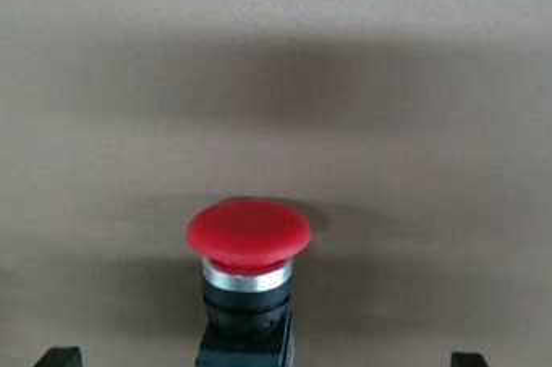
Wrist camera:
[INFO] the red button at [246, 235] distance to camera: 19.3 cm
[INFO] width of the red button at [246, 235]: 3.8 cm
